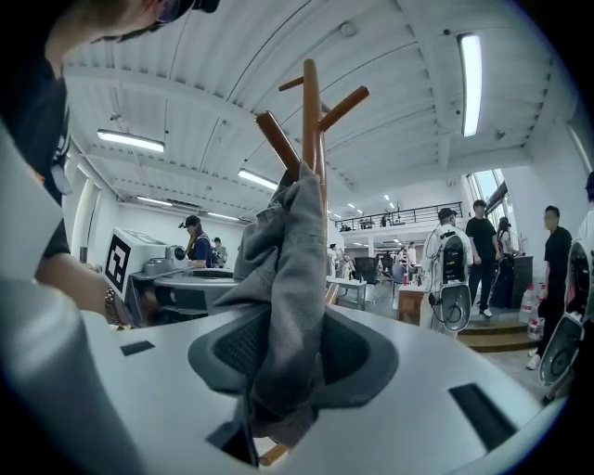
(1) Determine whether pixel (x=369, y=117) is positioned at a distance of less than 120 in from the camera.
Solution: Yes.
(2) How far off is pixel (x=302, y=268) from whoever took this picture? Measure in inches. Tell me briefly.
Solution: Pixel (x=302, y=268) appears at a camera distance of 3.5 in.
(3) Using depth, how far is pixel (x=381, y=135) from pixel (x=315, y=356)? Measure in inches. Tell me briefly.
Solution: The direct distance between pixel (x=381, y=135) and pixel (x=315, y=356) works out to 123.9 in.
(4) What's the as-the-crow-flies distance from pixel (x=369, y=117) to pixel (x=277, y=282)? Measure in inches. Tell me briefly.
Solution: A string stretched from pixel (x=369, y=117) to pixel (x=277, y=282) would measure 108.9 in.
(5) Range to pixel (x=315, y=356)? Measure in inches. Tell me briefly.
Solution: Measured from the camera, pixel (x=315, y=356) is 3.0 in away.
